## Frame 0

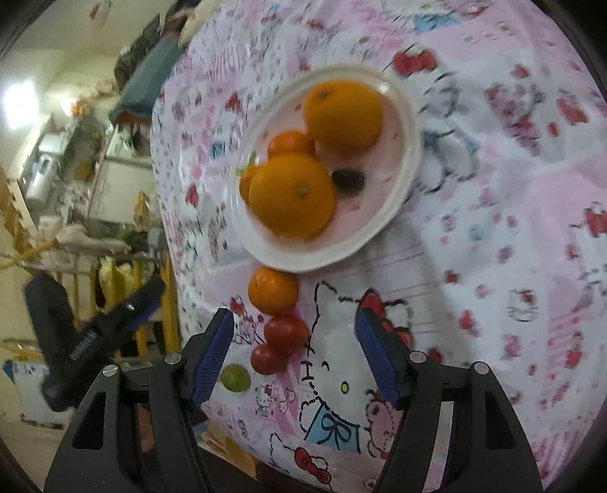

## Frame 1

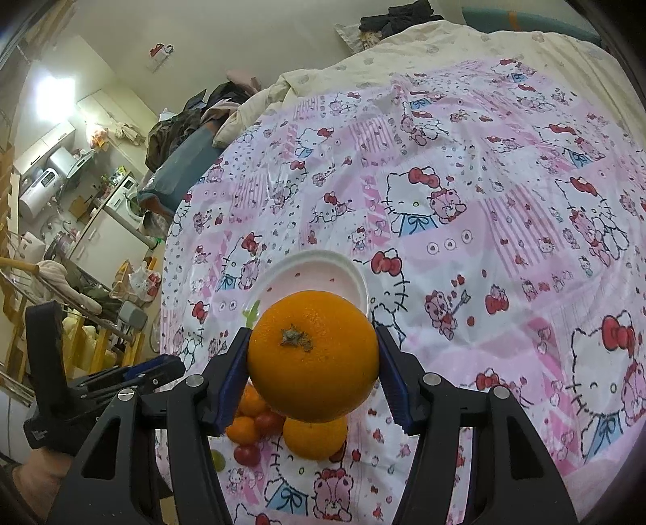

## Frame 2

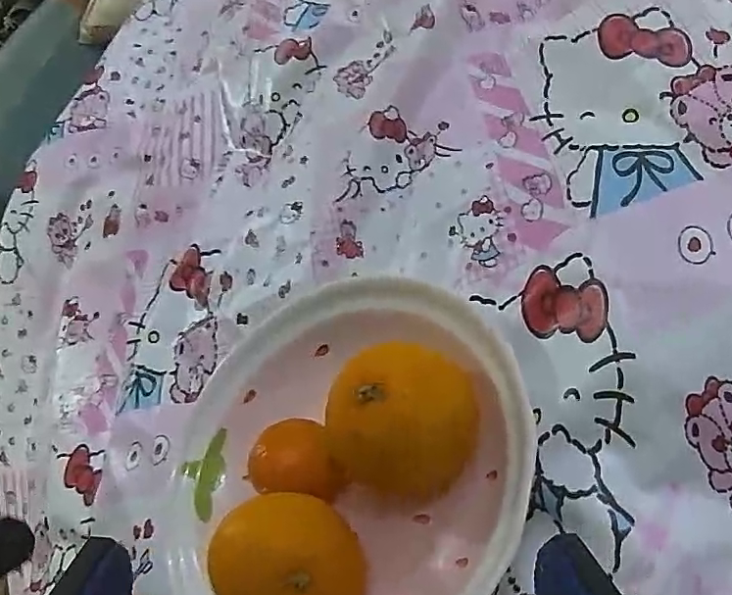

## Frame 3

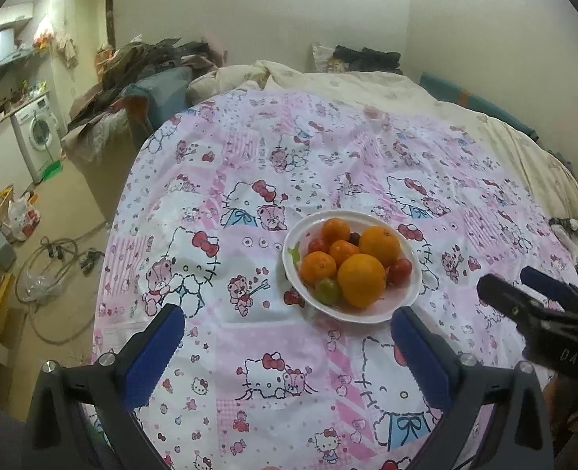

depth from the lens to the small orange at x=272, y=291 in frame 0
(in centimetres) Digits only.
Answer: 18.4
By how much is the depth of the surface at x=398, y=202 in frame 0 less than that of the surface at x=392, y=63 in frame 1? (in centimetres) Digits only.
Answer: 58.7
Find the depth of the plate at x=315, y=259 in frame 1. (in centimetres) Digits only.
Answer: 35.1
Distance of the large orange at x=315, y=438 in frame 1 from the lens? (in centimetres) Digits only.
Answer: 18.9
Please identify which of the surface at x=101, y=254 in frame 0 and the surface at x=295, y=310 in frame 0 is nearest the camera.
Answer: surface at x=295, y=310 in frame 0
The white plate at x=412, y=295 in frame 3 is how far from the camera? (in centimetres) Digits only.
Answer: 28.2
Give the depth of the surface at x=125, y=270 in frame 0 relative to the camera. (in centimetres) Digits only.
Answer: 158.0
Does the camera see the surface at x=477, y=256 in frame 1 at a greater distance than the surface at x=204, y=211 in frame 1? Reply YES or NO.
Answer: NO.
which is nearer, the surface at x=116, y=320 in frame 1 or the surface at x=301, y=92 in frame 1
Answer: surface at x=301, y=92 in frame 1
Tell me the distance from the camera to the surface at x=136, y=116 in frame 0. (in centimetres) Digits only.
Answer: 38.3
